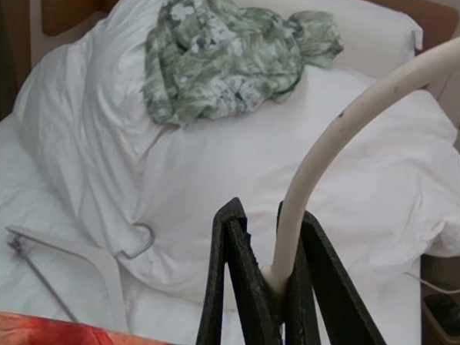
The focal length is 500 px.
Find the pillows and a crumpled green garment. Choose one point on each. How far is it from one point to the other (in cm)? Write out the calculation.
Pillows: at (228, 181), depth ≈ 95.5 cm
Crumpled green garment: at (220, 51), depth ≈ 96.7 cm
Offset across the image ≈ 25.6 cm
Depth offset = 96.7 - 95.5 = 1.2 cm
Total distance = sqrt(offset across the image^2 + depth offset^2) = sqrt(25.6^2 + 1.2^2) = 25.6 cm
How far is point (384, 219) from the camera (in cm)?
103.4
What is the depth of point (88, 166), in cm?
107.3
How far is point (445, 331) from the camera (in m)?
1.550
